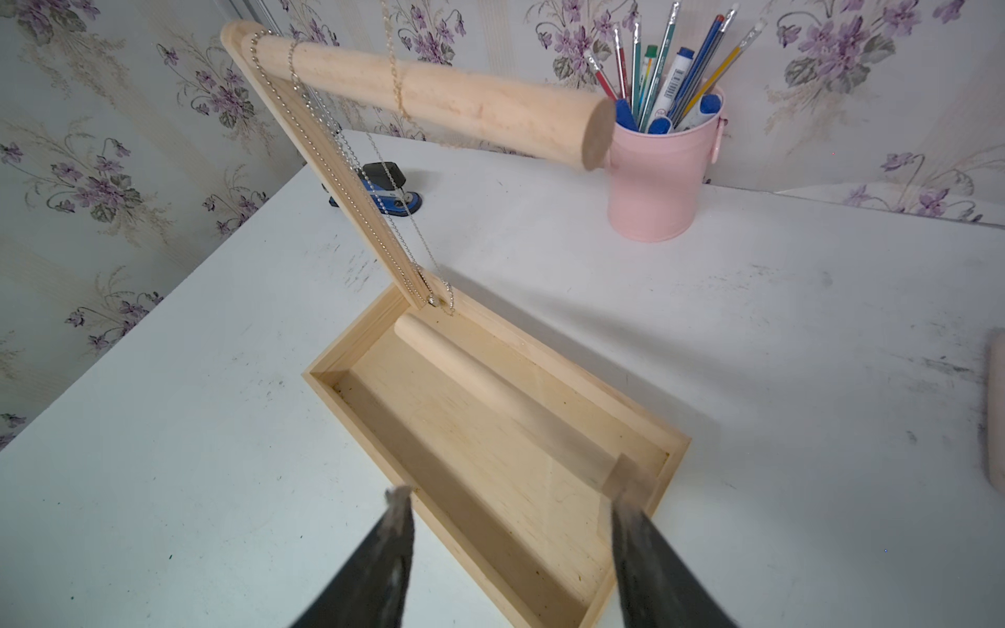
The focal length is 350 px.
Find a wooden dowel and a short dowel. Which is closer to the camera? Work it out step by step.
Wooden dowel: at (553, 123), depth ~ 9.4 cm
Short dowel: at (549, 433), depth ~ 14.7 cm
Depths: 9.4 < 14.7
Closer to the camera: wooden dowel
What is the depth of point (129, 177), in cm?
50.4
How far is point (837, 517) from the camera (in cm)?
22.7
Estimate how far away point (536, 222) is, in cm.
42.9
